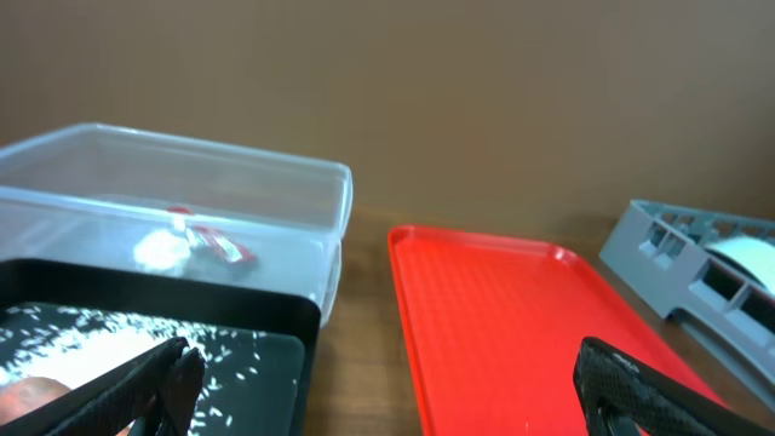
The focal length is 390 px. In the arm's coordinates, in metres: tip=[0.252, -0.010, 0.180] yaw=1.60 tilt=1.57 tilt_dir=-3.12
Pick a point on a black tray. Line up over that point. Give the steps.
Black tray: pixel (268, 317)
Going straight down, the gripper lands: below the picture
Gap right in the picture ≈ -0.071 m
Gap up in the picture ≈ 0.201 m
Picture right, in the arm's axes = (cos(yaw), sin(yaw)) = (cos(1.60), sin(1.60)) = (-0.029, 1.000)
Picture up, in the arm's axes = (-sin(yaw), cos(yaw)) = (-1.000, -0.029)
Move = gap right × picture right + gap up × picture up = -0.071 × (-0.029, 1.000) + 0.201 × (-1.000, -0.029) = (-0.199, -0.077) m
Goal = tip + move = (0.252, -0.010) + (-0.199, -0.077) = (0.053, -0.087) m
Length of the move = √((-0.199)² + (-0.077)²) = 0.213 m
Already lined up (within 0.02 m)? 0.213 ≥ 0.02, so no
